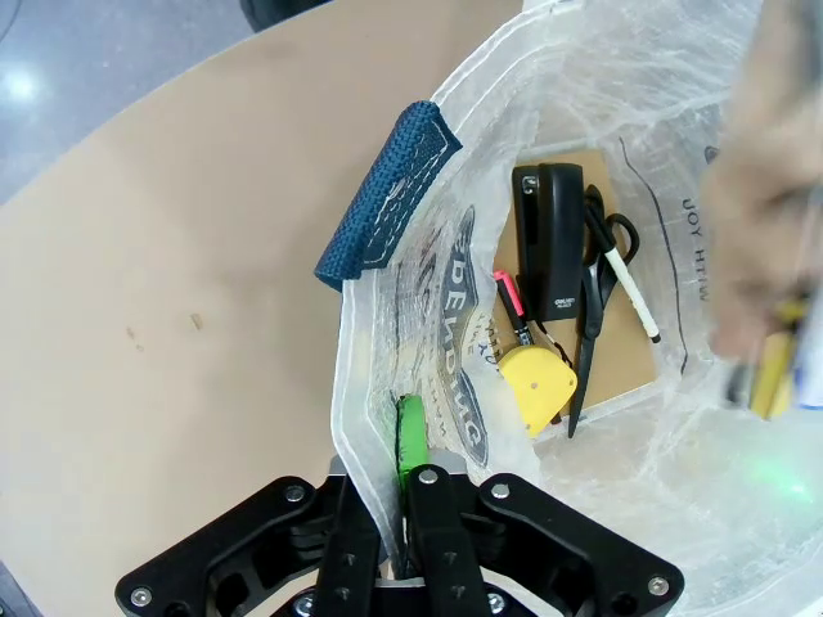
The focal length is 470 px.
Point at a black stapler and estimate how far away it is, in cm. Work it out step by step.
Pixel: (549, 215)
Endpoints: (547, 163), (555, 319)
Apparent size = sqrt((555 - 547)^2 + (319 - 163)^2) = 156 px
True size: about 10.7 cm
Depth = focal length * true size / apparent size = 470 * 10.7 / 156 = 32.2 cm
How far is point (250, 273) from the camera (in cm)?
33.3
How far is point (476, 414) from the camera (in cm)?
24.6
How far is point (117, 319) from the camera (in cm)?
32.0
